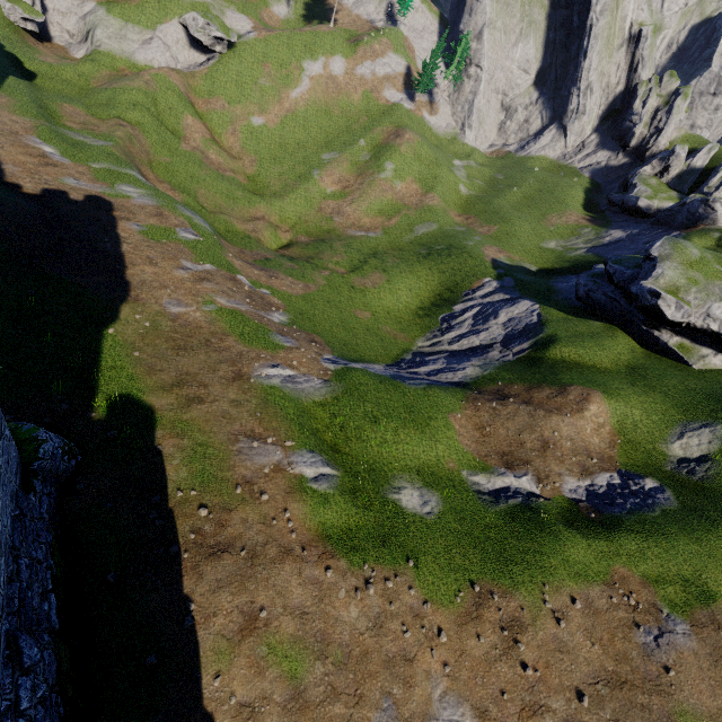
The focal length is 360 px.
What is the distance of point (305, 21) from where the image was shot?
64.4m

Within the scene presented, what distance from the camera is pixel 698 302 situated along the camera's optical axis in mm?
26547

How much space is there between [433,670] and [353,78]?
74.8 meters

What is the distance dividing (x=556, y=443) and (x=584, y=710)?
42.1ft

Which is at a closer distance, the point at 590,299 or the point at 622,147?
the point at 590,299

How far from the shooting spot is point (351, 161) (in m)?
54.7

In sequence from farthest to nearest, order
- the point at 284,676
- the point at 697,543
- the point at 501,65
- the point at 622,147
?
the point at 501,65, the point at 622,147, the point at 697,543, the point at 284,676

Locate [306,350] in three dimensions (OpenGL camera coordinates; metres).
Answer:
(-3.84, 0.75, -25.31)

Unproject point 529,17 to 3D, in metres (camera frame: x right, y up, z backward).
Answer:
(29.87, 60.84, -63.94)

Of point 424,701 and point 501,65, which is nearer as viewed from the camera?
point 424,701

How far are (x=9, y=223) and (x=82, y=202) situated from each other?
7324 millimetres

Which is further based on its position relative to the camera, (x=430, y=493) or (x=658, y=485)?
(x=658, y=485)

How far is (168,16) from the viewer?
1978 inches

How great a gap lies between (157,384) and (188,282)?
393 inches

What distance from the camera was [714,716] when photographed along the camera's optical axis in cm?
1265

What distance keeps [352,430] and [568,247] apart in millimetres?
45526

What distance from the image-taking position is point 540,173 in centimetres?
6184

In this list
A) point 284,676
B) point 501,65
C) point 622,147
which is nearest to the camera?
point 284,676

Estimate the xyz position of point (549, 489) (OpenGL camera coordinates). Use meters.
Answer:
(10.44, -7.07, -19.94)

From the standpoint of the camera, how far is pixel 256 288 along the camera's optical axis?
30.4 m

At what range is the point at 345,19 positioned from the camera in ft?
212

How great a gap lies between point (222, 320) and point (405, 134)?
163 feet

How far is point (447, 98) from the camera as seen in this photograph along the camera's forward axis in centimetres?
6794
